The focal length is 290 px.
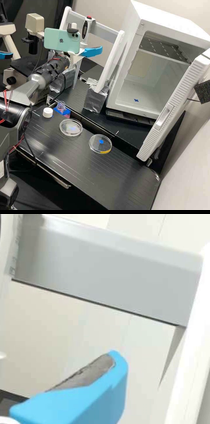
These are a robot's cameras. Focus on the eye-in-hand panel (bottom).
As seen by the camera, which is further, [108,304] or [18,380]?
[18,380]

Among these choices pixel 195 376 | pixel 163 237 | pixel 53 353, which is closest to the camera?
pixel 195 376

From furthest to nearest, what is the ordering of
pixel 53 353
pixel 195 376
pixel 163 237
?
1. pixel 53 353
2. pixel 163 237
3. pixel 195 376

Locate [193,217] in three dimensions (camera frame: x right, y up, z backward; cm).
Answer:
(8.7, 9.9, -29.0)

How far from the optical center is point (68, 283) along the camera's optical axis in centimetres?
19.7

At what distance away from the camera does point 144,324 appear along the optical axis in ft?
1.048

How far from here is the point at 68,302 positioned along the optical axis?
0.978 metres

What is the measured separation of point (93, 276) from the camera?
198mm

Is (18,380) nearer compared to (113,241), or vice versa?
(113,241)

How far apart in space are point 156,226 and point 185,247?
64 millimetres

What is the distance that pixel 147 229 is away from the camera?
0.357m

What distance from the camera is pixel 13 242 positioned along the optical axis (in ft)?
0.604

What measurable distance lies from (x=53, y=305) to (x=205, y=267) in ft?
2.699

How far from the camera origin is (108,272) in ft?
0.649

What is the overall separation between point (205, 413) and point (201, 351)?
73 millimetres

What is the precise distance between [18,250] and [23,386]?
91.2 cm

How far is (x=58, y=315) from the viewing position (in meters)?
0.986

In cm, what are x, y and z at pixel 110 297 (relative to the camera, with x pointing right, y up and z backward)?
(0.4, 1.5, -19.8)

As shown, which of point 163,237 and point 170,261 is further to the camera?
point 163,237

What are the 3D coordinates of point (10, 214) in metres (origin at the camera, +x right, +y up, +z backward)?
(-0.059, 0.065, -0.178)

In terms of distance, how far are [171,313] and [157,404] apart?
0.066 metres

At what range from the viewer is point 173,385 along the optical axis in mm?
193

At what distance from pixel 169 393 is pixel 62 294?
10.0 cm
